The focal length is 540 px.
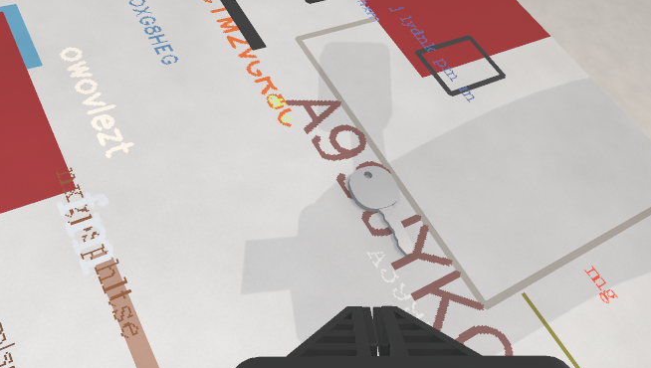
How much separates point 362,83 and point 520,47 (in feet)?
0.368

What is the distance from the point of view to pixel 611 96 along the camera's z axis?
1.617 m

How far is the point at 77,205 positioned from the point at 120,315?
51 millimetres

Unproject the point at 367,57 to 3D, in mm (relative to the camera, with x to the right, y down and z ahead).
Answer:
(23, -70, 299)

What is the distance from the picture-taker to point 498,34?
1.099 ft

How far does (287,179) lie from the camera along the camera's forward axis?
244 mm

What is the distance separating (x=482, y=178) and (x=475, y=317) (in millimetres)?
74

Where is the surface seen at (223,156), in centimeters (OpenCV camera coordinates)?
(-4.7, -1.2, 24.4)

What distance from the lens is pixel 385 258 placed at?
234 millimetres

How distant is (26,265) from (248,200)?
0.295 ft

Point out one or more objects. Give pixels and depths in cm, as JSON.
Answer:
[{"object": "key", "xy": [380, 200], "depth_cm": 24.6}]

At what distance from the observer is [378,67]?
29.7 cm

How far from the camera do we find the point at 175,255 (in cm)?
21.3

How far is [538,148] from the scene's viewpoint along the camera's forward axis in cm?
29.0

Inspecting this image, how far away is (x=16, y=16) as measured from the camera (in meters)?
0.261
